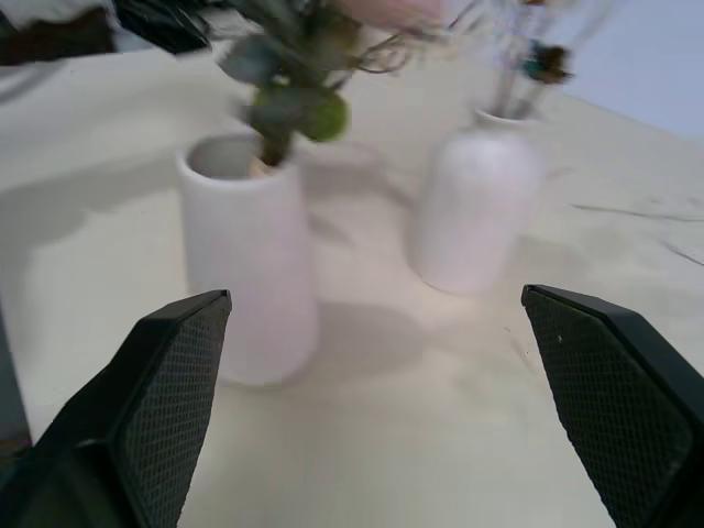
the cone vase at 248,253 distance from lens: 19.4 centimeters.
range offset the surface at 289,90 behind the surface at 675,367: 10.3 centimeters.
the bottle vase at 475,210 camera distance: 27.5 centimeters.
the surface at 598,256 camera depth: 36.5 centimeters.
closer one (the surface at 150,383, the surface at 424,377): The surface at 150,383.
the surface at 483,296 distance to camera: 31.9 centimeters.
